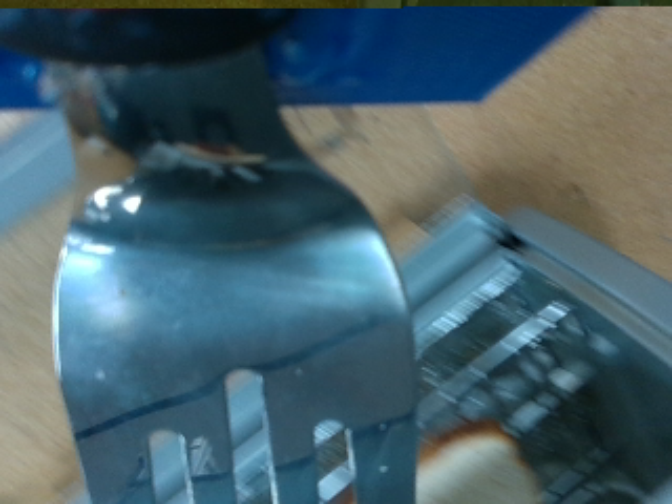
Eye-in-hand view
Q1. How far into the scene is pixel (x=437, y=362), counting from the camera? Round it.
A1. 14 inches

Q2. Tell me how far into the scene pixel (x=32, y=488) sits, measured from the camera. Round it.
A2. 15 inches

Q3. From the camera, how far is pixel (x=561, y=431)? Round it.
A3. 16 inches

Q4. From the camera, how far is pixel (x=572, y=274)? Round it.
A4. 12 inches

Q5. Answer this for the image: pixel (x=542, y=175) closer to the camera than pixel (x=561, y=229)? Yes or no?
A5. no

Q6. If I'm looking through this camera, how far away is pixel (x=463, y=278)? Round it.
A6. 13 inches

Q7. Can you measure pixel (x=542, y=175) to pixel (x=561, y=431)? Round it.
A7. 7 inches

